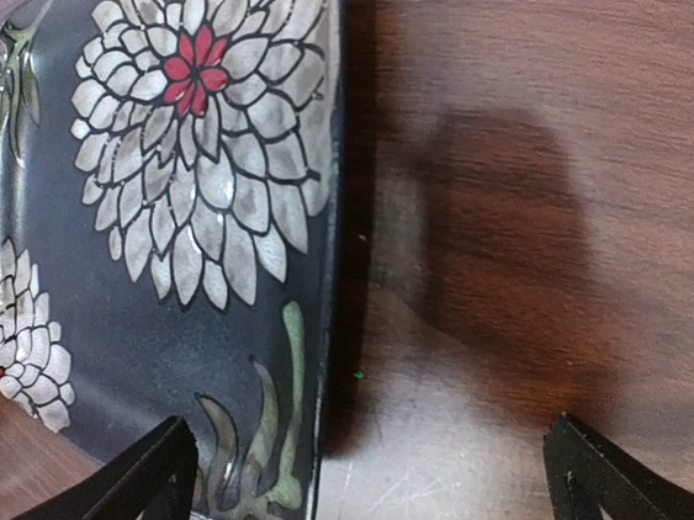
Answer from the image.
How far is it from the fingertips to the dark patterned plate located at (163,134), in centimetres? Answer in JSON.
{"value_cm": 11.0}

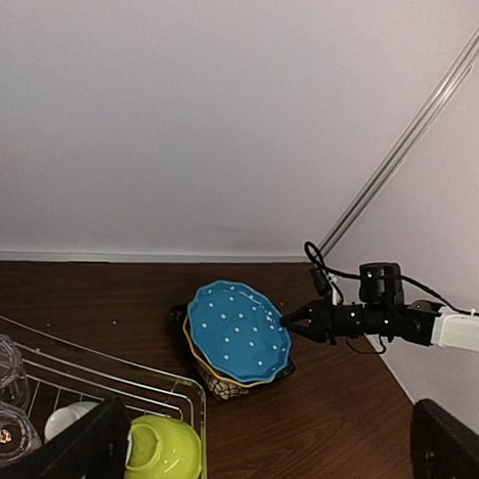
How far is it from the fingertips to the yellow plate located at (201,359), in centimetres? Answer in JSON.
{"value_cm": 43.8}

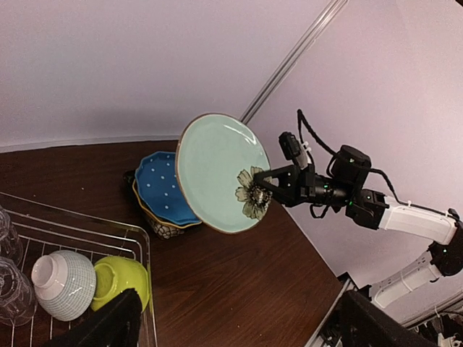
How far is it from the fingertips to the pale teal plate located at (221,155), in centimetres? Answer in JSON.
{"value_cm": 33.2}

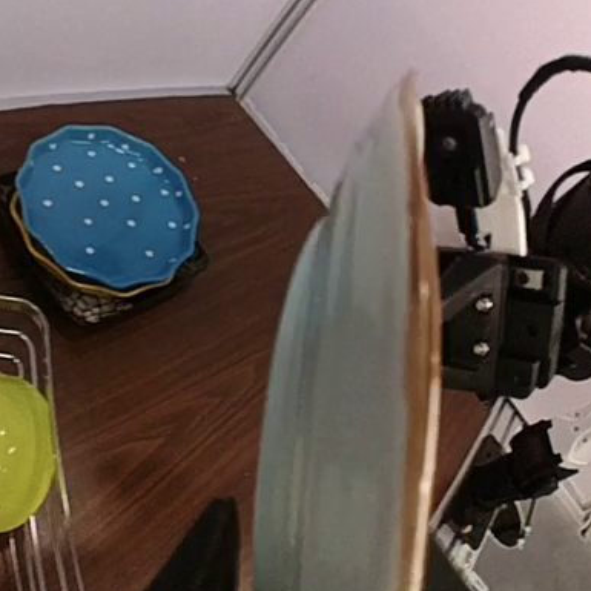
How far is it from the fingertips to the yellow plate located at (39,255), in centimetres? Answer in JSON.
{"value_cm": 40.2}

